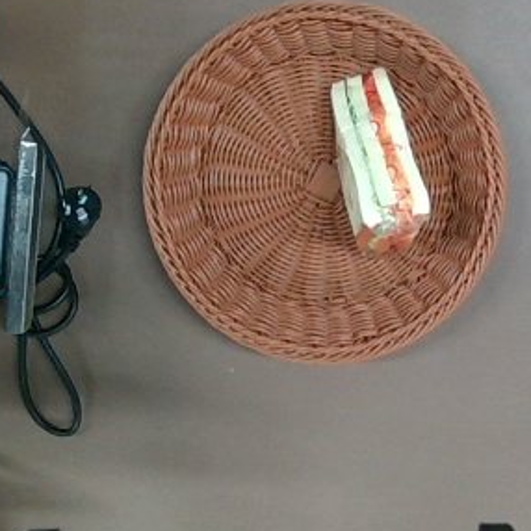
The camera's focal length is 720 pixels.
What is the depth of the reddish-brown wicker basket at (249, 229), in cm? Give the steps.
Real size ≈ 28.9 cm
Edge pixels: (143, 181), (504, 181)
Apparent size = 504 − 143 = 361 px
Depth = focal length × real size / apparent size = 720 × 28.9 / 361 = 57.6 cm
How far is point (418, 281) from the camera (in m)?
0.623
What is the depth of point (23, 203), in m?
0.549
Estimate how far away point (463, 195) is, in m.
0.611
